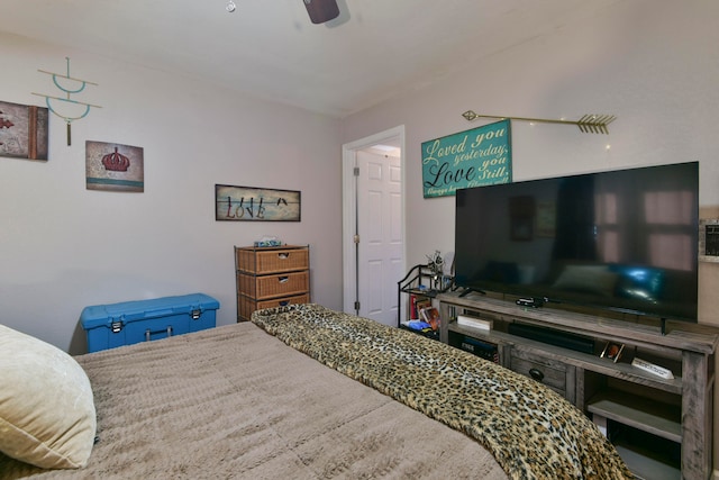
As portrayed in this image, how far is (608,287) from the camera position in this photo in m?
1.77

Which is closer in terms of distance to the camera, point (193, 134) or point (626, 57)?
point (626, 57)

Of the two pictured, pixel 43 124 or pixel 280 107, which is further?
pixel 280 107

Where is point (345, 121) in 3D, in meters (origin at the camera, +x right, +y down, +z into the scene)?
(-0.16, -1.33, 3.84)

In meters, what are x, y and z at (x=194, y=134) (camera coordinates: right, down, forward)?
(-1.40, -0.90, 2.89)

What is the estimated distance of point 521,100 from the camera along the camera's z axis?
7.68ft

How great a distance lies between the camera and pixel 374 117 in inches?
136

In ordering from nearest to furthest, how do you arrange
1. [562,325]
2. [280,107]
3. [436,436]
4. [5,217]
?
[436,436] < [562,325] < [5,217] < [280,107]

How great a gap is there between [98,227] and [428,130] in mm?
2677

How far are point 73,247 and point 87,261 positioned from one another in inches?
4.8

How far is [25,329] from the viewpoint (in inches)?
89.1

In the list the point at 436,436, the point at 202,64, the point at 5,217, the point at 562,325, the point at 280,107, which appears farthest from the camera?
the point at 280,107

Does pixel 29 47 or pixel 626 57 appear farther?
pixel 29 47

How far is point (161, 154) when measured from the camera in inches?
107

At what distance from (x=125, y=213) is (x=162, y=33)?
4.25 feet

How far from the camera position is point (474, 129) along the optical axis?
2.60 metres

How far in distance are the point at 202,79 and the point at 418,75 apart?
1.82m

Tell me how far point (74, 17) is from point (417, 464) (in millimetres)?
2891

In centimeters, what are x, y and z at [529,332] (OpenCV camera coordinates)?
(99, 54, 198)

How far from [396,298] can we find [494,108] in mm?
2429

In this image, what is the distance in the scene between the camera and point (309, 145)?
3.61 m

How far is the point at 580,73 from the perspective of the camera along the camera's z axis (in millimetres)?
2074

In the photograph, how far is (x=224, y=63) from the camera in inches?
103
